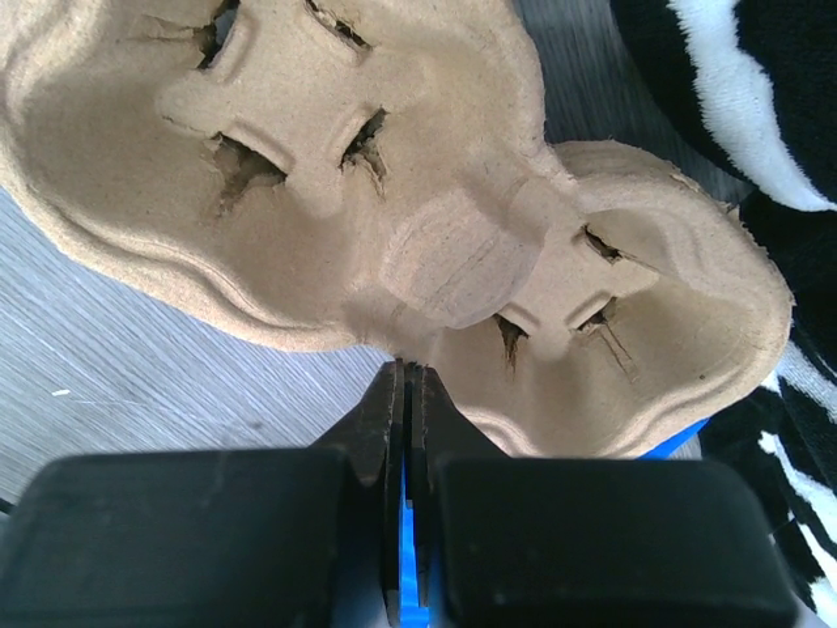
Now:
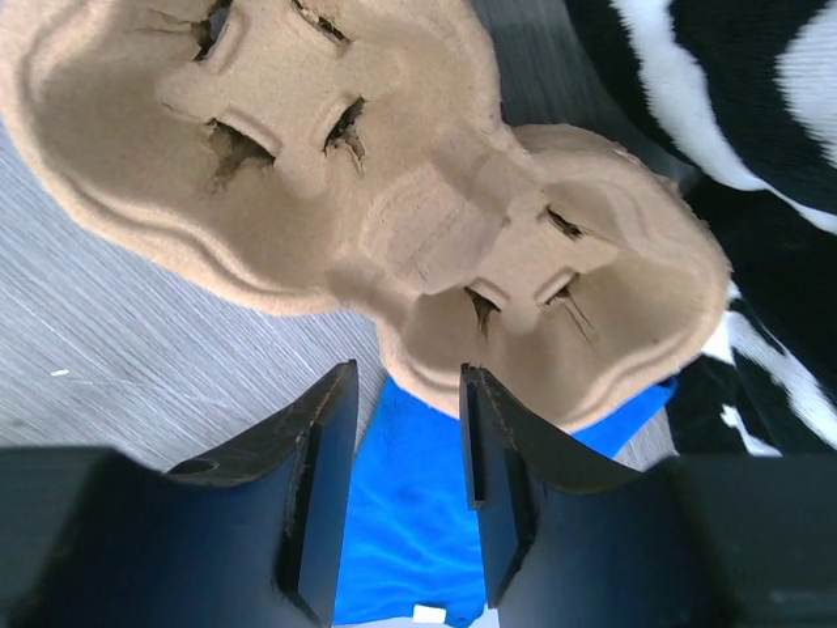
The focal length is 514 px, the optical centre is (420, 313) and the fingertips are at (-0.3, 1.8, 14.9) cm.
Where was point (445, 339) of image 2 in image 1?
[470, 370]
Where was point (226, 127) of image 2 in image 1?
[233, 142]
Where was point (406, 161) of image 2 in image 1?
[433, 185]
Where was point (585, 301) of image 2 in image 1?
[622, 328]
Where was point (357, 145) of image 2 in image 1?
[377, 163]
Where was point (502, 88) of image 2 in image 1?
[546, 104]
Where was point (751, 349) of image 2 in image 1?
[803, 381]
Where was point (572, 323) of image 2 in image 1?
[607, 352]
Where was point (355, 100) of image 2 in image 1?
[375, 112]
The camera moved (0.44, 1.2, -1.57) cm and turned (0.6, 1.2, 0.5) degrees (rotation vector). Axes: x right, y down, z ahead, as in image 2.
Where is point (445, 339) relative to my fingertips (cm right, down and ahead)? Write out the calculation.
In image 1: (470, 370)
Lens distortion: small
Corrected for the turn = (470, 370) rotated by (-0.6, -1.2, -0.5) degrees = (460, 375)
Shift in y = 375 − 339 = 36 px
Pixels from centre = 375 − 313 = 62 px
Depth = (focal length × move down − pixels from centre × move ahead) ÷ shift = (514 × 1.2 − 62 × (-1.57)) ÷ 36 = (616.8 − (-97.34)) ÷ 36 = 714.14 ÷ 36 = 19.8 cm
Right of the camera = (x − centre x) × depth ÷ focal length = (445 − 420) × 19.8 ÷ 514 = 1.0 cm
Down from the camera = (y − centre y) × depth ÷ focal length = (339 − 313) × 19.8 ÷ 514 = 1.0 cm
From the fingertips = (right, down, depth) − fingertips = (1.0, 1.0, 19.8) − (-0.3, 1.8, 14.9) = (1.3, -0.8, 4.9) cm
Would closing now pinch that exact spot? no
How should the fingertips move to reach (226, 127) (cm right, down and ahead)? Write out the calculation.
In image 1: (233, 142)
Lens distortion: small
Corrected for the turn = (233, 142) rotated by (-0.6, -1.2, -0.5) degrees = (220, 148)
Shift in y = 148 − 127 = 21 px
Pixels from centre = 148 − 313 = -165 px
Depth = (focal length × move down − pixels from centre × move ahead) ÷ shift = (514 × 1.2 − (-165) × (-1.57)) ÷ 21 = (616.8 − 259.05) ÷ 21 = 357.75 ÷ 21 = 17.0 cm
Right of the camera = (x − centre x) × depth ÷ focal length = (226 − 420) × 17.0 ÷ 514 = -6.4 cm
Down from the camera = (y − centre y) × depth ÷ focal length = (127 − 313) × 17.0 ÷ 514 = -6.2 cm
From the fingertips = (right, down, depth) − fingertips = (-6.4, -6.2, 17.0) − (-0.3, 1.8, 14.9) = (-6.1, -8.0, 2.1) cm
Would closing now pinch that exact spot? no
